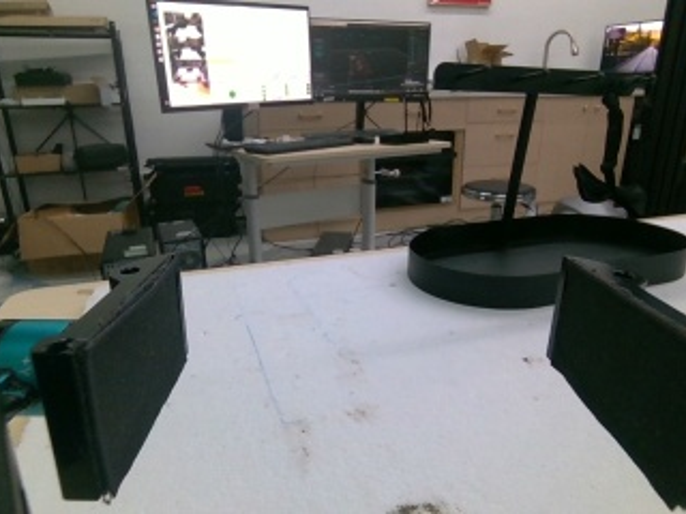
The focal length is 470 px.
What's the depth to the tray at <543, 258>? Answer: Around 20.1in.
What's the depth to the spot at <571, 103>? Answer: Around 121.0in.
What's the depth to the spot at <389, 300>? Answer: Around 16.2in.
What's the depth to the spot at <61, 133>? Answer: Around 111.7in.
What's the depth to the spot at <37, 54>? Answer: Around 104.8in.
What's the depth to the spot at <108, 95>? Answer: Around 106.1in.
